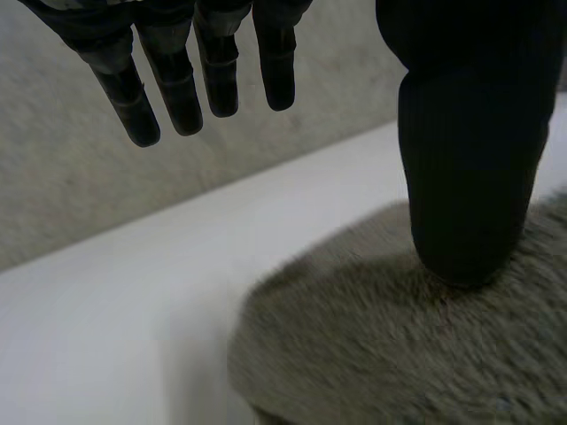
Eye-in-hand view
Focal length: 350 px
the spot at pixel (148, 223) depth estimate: 591 mm.
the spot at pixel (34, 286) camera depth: 477 mm.
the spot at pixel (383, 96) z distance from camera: 774 mm.
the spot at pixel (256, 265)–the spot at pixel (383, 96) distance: 562 mm.
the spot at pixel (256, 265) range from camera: 389 mm.
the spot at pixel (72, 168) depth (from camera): 558 mm.
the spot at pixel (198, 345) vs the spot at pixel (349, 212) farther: The spot at pixel (349, 212).
